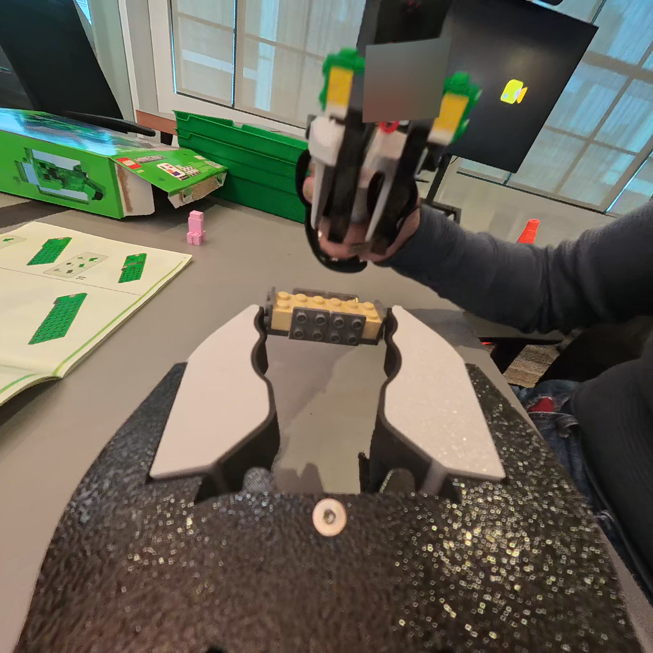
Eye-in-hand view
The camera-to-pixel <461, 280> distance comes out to 300 mm.
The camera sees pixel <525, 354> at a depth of 1698 mm.
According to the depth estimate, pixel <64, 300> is 229 mm from the camera.
